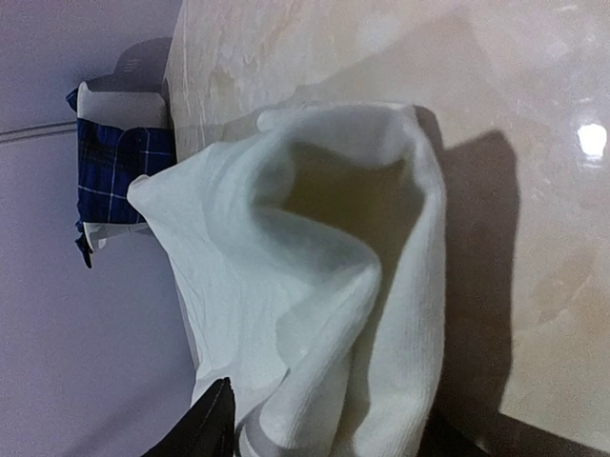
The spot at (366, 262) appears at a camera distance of 3 in.
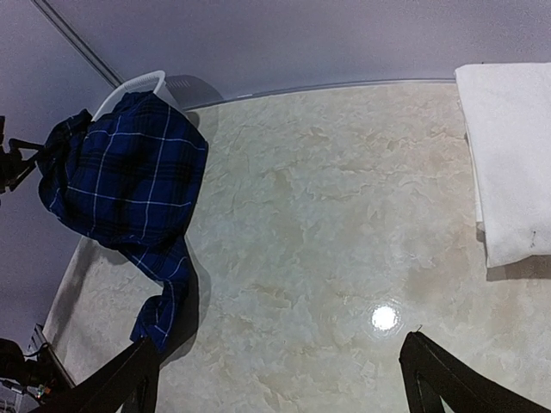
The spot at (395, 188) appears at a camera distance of 14 in.
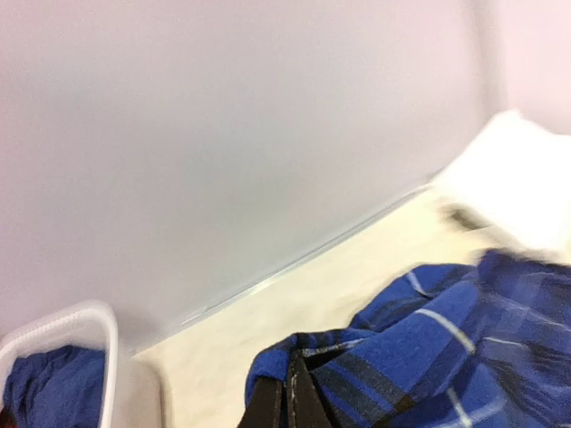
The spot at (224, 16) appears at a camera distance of 14 in.
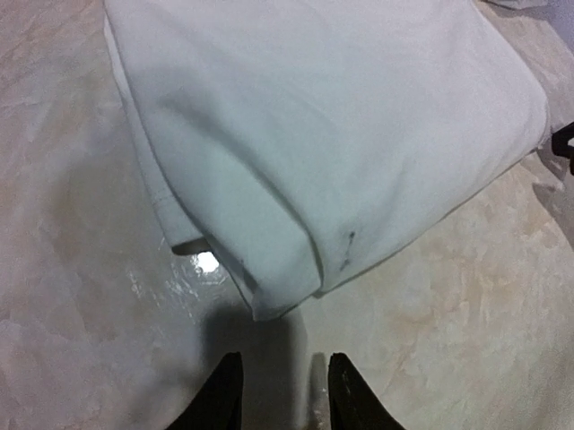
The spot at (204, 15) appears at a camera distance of 4 in.
